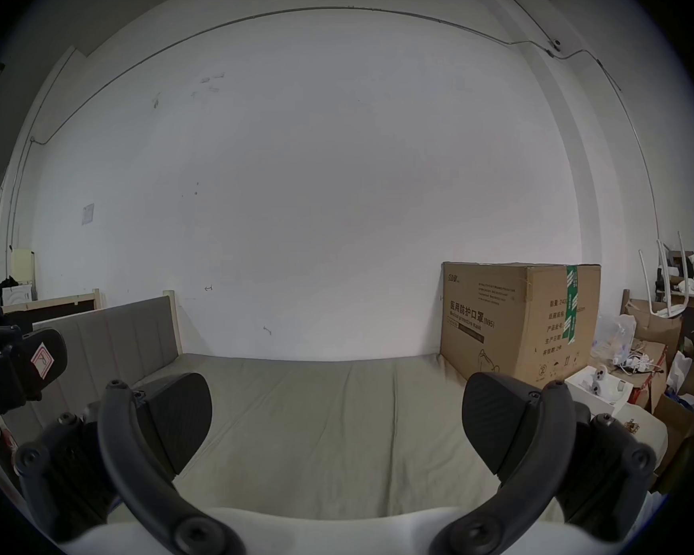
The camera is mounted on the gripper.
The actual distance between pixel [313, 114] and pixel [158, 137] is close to 109.9 centimetres.
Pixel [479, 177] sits 109.0 centimetres from the camera.
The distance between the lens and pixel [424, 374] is 92.7 centimetres.
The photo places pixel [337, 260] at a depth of 110.4 centimetres.
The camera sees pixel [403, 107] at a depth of 104.4 centimetres.
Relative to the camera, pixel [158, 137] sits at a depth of 96.7 centimetres.
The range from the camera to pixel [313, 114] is 103.5 centimetres.
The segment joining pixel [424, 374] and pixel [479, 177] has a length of 110.3 centimetres.
